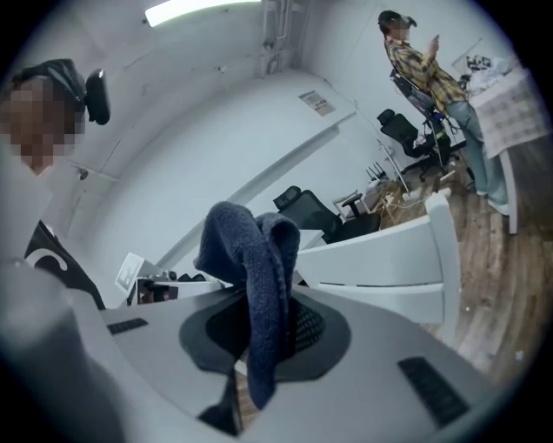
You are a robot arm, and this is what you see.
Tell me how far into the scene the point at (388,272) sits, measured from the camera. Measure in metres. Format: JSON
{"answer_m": 0.15}

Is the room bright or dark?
Bright

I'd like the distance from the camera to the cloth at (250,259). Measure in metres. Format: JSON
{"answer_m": 0.06}

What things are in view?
A dark blue cloth, office chairs, two people, a table with a checked cloth, and a ceiling light are in view.

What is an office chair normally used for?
It is normally used for sitting at a desk.

